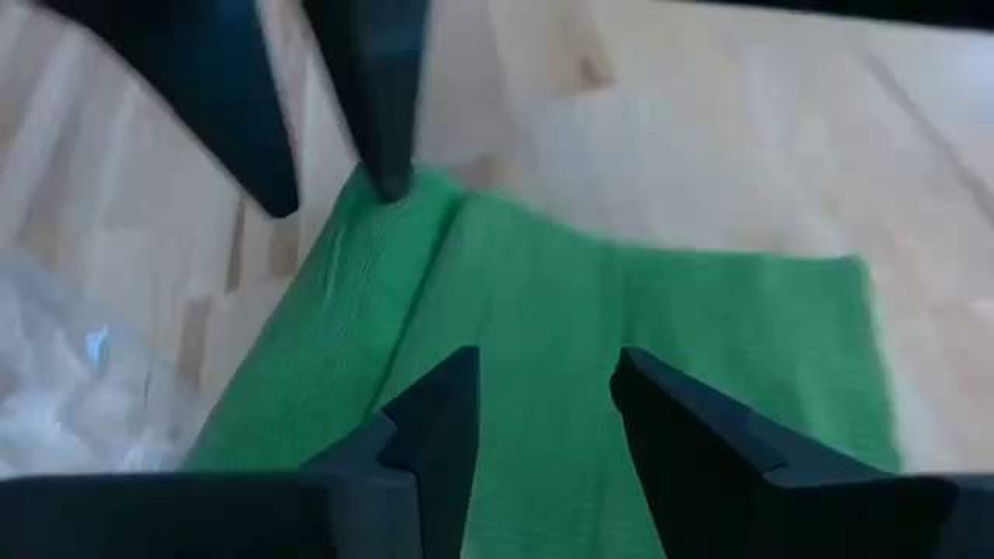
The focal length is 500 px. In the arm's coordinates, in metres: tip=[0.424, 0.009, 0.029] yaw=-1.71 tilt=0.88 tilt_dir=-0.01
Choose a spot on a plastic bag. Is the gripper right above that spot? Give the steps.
Plastic bag: at (101, 413)
Where the gripper would land: (564, 410)
Offset right in the image ≈ -0.152 m
Offset up in the image ≈ 0.004 m
Image right, in the arm's axes = (cos(yaw), sin(yaw)) = (cos(-1.71), sin(-1.71)) = (-0.139, -0.990)
Image up, in the arm's axes = (-sin(yaw), cos(yaw)) = (0.990, -0.139)
Move = offset right * image right + offset up * image up = -0.152 * (-0.139, -0.990) + 0.004 * (0.990, -0.139) = (0.025, 0.150) m
Goal = tip + move = (0.424, 0.009) + (0.025, 0.150) = (0.449, 0.159) m
Length of the move = sqrt(0.025^2 + 0.150^2) = 0.152 m
Lined up (within 0.02 m)? 0.152 >= 0.02, so no
